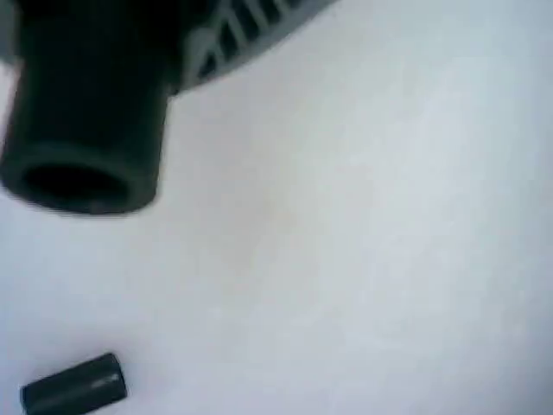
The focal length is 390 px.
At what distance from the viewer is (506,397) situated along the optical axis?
0.231 metres

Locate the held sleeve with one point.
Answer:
[86, 111]
